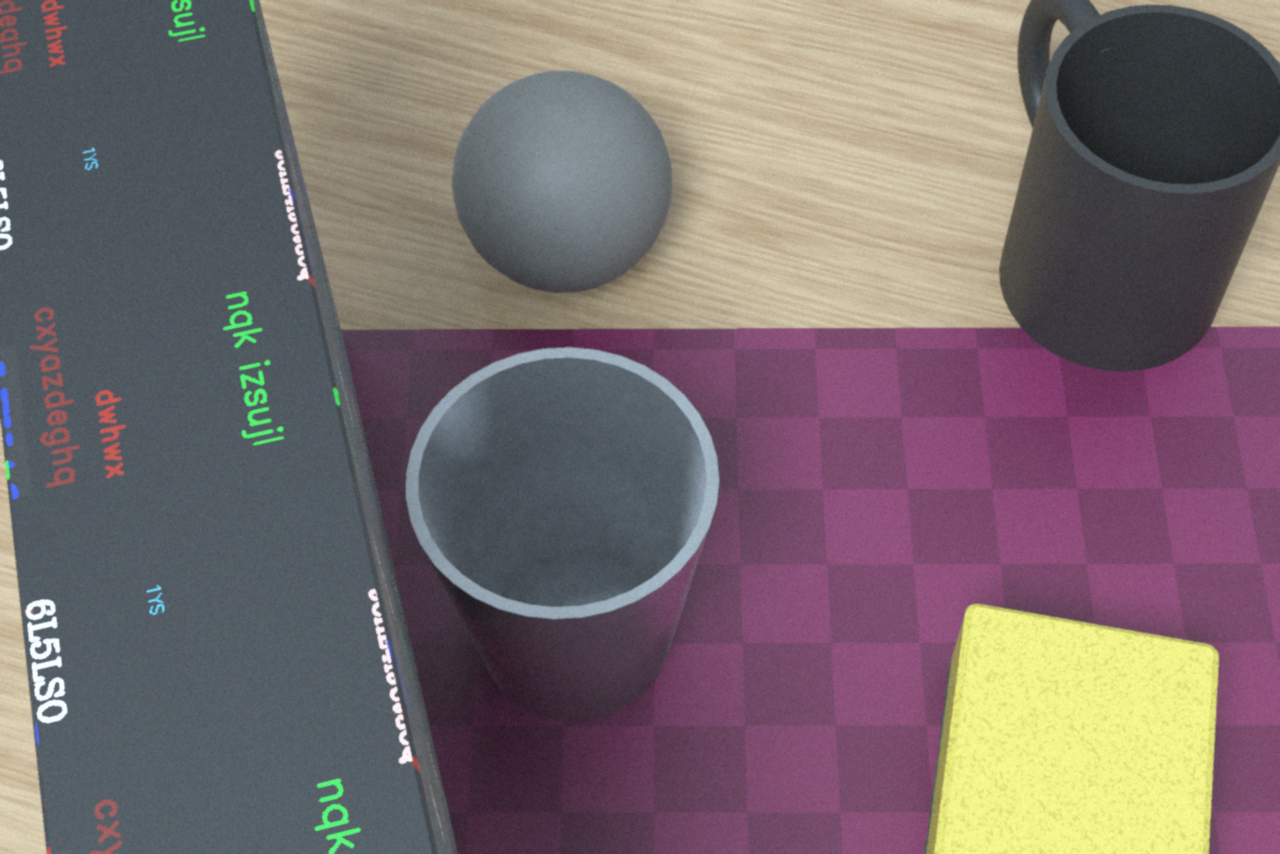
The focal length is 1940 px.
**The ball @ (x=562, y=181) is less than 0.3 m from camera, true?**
no

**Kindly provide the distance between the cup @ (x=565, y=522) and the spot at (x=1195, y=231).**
0.190 m

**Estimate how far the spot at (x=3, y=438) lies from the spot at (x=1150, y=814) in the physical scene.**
0.290 m

